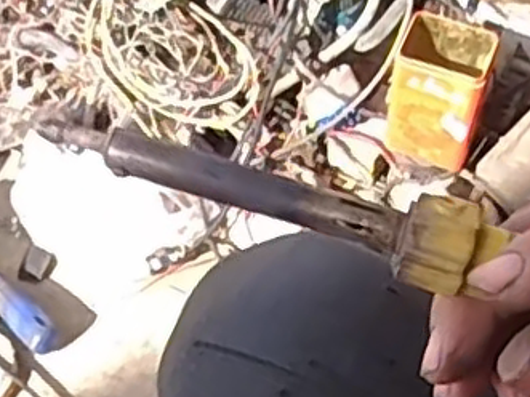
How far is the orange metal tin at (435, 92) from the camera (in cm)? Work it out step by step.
Opposite edges: (456, 19), (416, 166)
Physical span ≈ 15.0 cm
Span in pixels = √((456 − 416)² + (166 − 19)²) = 152 px
Focal length ≈ 930 px
Depth = focal length × physical span / span in pixels = 930 × 15.0 / 152 = 91.8 cm
